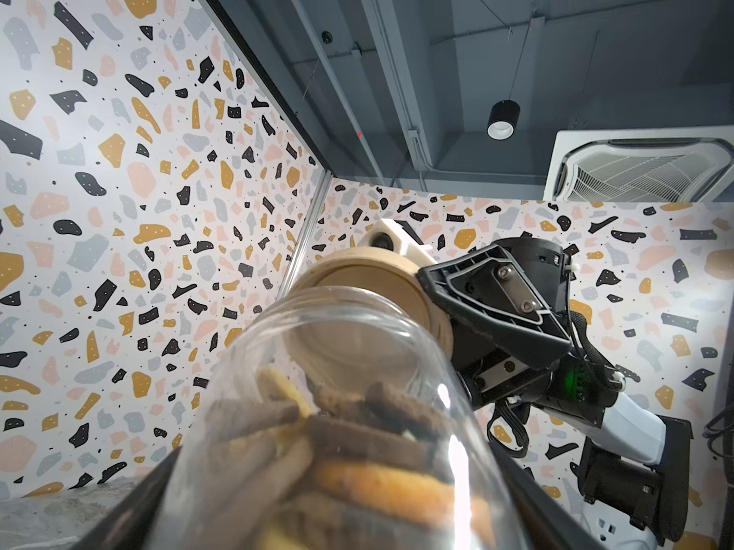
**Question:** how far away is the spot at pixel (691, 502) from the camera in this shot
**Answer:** 572 millimeters

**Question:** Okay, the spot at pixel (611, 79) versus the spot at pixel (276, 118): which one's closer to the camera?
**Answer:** The spot at pixel (276, 118)

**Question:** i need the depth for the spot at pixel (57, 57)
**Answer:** 447 millimeters

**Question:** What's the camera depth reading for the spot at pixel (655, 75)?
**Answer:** 2327 millimeters

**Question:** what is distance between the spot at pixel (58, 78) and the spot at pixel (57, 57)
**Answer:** 27 millimeters

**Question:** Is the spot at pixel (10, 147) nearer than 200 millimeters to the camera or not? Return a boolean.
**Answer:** False

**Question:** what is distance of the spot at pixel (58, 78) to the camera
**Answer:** 452 millimeters

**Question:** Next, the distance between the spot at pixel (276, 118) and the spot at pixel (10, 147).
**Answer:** 570 millimeters

